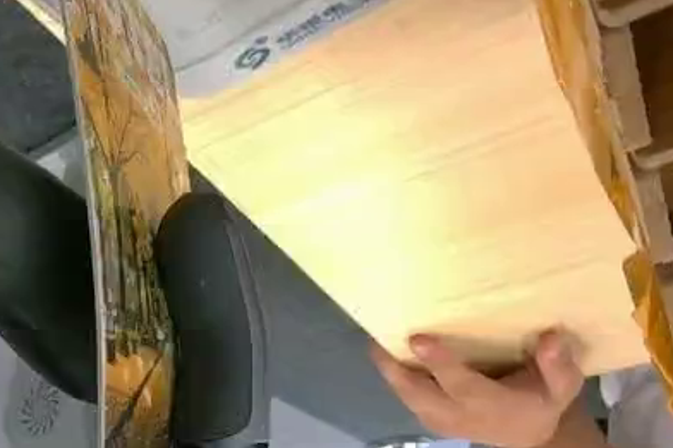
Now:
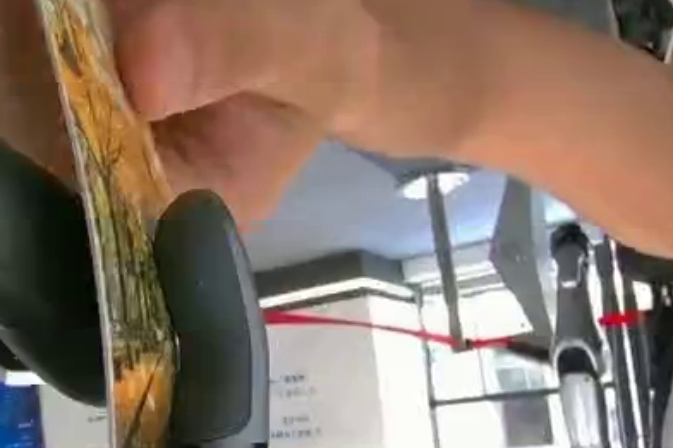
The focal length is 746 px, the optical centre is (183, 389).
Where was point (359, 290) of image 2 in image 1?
out of view
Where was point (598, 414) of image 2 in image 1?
out of view
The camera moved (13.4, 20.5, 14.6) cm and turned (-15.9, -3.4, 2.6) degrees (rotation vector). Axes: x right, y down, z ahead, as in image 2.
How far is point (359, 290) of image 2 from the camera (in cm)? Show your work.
Match in image 1: out of view, so can't triangulate
Estimated depth ≈ 520.7 cm
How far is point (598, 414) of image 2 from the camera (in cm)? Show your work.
Match in image 1: out of view, so can't triangulate
Estimated depth ≈ 160.9 cm
